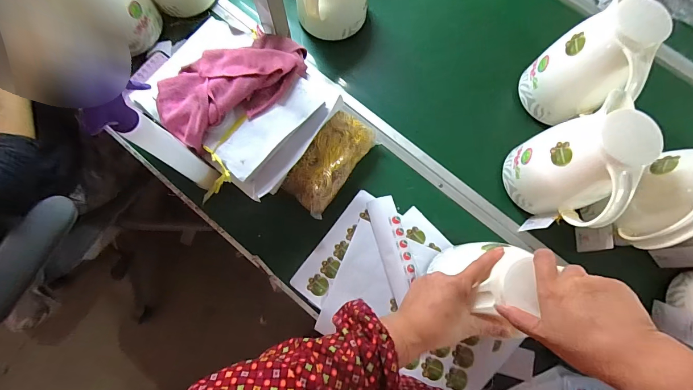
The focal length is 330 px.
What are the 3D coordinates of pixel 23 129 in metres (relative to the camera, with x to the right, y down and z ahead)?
(-0.496, -0.100, 0.500)

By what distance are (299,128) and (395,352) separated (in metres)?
0.341

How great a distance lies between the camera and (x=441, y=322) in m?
0.369

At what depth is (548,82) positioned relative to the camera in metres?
0.598

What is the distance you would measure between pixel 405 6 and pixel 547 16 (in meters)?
0.317

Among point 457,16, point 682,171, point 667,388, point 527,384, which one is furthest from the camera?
point 457,16

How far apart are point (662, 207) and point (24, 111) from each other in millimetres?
988

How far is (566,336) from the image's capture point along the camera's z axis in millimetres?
309

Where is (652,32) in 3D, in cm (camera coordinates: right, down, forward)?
(45.1, -23.9, 48.0)

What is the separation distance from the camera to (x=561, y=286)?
0.325 metres

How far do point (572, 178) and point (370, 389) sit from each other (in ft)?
1.372

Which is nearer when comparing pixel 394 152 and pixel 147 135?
pixel 147 135

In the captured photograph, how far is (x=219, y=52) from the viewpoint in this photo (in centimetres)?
50.5

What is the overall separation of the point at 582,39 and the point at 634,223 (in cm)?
30.5

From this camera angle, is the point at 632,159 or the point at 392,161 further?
the point at 392,161

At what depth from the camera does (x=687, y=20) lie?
0.722m

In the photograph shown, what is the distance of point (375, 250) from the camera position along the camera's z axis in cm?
58.3

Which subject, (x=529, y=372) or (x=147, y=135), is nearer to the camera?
(x=147, y=135)

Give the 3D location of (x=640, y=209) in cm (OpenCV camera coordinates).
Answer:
(45.5, 2.2, 50.5)

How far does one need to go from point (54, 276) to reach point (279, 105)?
520 millimetres

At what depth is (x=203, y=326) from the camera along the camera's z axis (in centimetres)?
116.9

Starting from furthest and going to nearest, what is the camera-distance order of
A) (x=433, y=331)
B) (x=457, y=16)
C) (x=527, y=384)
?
(x=457, y=16), (x=527, y=384), (x=433, y=331)

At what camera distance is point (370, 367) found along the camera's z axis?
0.323 metres
